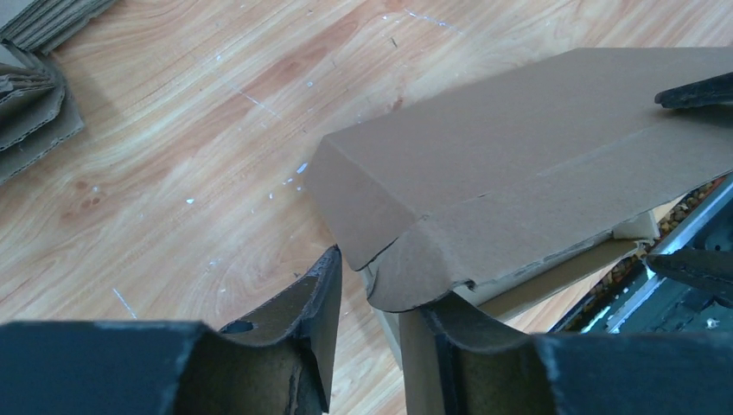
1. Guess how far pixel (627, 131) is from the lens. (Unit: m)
0.125 m
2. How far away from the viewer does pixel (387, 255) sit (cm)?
11.8 cm
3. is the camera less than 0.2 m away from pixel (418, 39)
no
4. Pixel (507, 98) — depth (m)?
0.199 m
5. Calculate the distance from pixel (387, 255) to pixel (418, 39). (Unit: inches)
7.6 in
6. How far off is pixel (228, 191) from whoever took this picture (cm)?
23.0 cm
